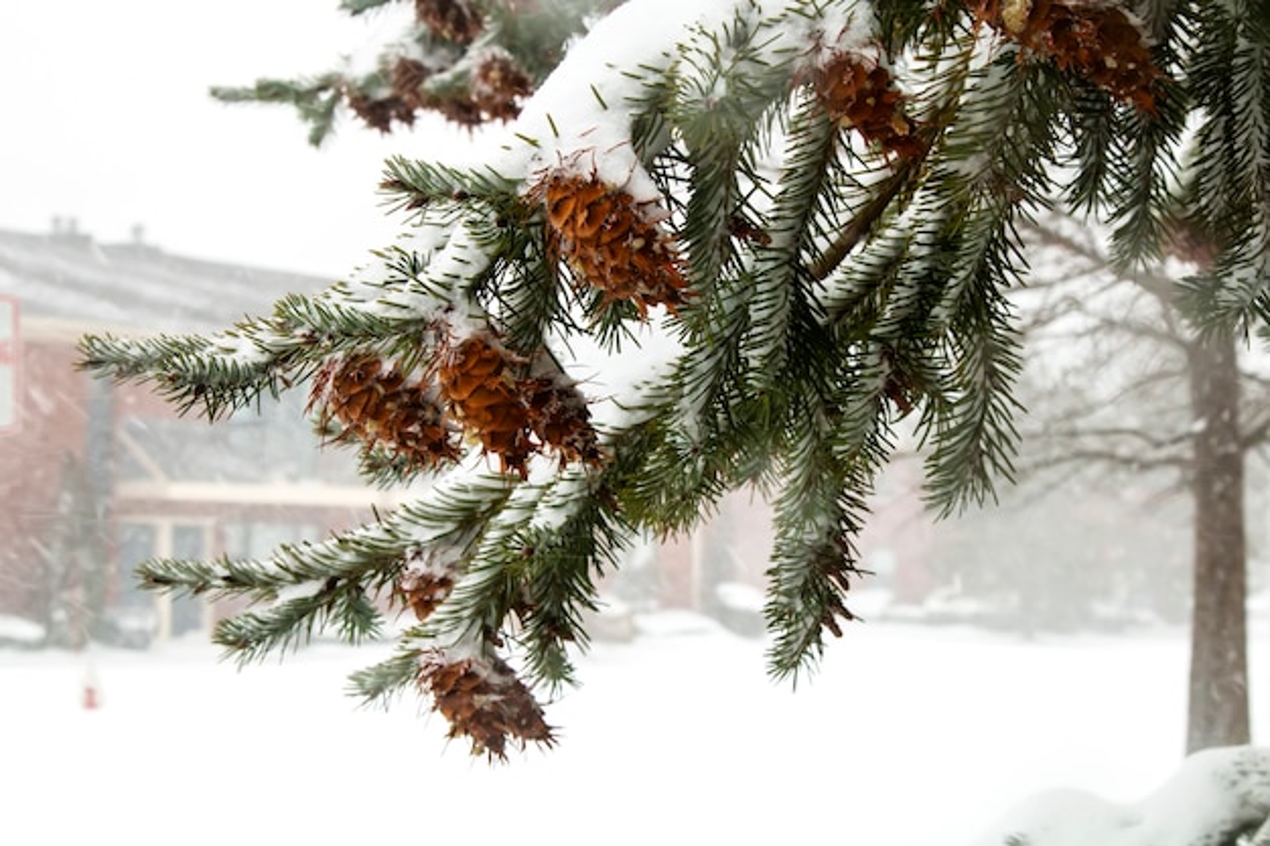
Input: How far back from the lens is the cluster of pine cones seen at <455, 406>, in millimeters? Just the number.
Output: 668
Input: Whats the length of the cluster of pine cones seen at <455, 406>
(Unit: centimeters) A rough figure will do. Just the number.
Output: 11
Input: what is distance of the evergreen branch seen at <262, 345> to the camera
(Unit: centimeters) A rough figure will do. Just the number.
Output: 71
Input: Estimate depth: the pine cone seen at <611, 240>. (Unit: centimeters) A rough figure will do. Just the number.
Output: 65
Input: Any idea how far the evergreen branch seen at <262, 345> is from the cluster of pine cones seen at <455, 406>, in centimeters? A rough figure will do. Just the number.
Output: 9
